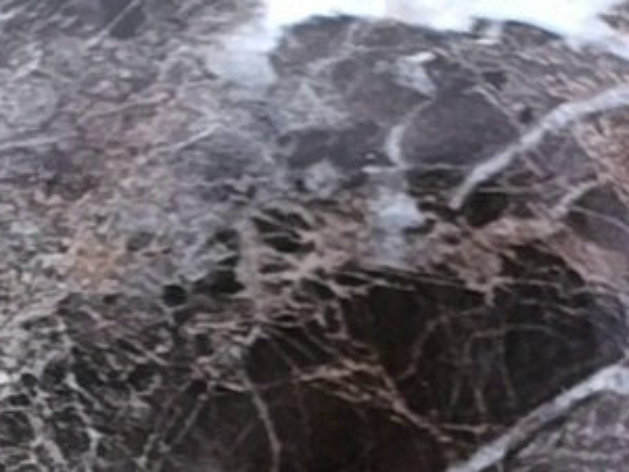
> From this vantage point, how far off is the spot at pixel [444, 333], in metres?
Approx. 0.098 metres
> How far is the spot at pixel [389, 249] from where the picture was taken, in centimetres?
Approx. 10.0 centimetres
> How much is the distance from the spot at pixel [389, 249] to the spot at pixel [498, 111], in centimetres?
Approx. 2.6 centimetres
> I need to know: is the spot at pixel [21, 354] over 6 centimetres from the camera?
Yes
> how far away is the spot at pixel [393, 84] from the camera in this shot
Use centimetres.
Approx. 10.3 centimetres
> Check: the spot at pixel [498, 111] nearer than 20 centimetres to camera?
Yes
